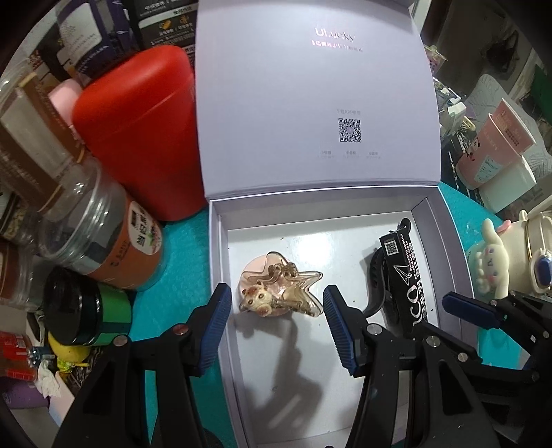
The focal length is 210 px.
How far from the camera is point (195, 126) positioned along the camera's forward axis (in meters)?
0.134

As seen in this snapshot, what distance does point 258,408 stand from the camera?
13.9cm

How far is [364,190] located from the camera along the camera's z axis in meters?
0.165

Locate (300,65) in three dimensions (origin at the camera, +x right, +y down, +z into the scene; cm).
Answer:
(1.9, -12.5, 12.0)

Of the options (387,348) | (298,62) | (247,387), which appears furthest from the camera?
(247,387)

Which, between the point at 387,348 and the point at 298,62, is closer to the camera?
the point at 387,348

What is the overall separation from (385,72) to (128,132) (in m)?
0.203

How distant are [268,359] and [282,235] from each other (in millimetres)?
115

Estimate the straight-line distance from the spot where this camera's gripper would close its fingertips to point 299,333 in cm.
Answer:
6.8

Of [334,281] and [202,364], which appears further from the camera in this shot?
[334,281]

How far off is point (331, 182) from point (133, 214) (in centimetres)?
15.6

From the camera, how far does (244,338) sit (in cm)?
16.4

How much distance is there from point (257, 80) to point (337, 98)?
0.061 m

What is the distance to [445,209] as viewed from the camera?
16.1 cm

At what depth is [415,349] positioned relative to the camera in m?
0.062

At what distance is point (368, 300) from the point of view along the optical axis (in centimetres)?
18.0

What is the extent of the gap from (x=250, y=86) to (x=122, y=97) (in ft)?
0.286

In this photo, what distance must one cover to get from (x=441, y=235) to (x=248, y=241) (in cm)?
20.0

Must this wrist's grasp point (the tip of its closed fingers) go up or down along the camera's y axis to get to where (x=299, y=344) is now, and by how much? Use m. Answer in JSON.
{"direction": "down", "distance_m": 0.062}

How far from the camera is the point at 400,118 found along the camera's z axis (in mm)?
140

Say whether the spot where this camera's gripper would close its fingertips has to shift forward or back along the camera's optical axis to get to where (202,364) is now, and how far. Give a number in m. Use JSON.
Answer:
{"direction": "back", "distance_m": 0.066}

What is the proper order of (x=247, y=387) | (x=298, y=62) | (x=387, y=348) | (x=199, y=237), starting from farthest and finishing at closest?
1. (x=199, y=237)
2. (x=247, y=387)
3. (x=298, y=62)
4. (x=387, y=348)

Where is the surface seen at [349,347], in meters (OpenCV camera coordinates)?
(0.029, 0.045, 0.070)

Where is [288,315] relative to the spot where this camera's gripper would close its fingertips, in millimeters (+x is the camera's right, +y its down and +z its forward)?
(12, 36, 43)

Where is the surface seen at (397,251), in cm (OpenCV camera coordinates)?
(10.1, 1.5, 15.3)

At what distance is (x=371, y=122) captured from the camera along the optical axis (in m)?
0.140

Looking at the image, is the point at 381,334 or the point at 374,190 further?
the point at 374,190
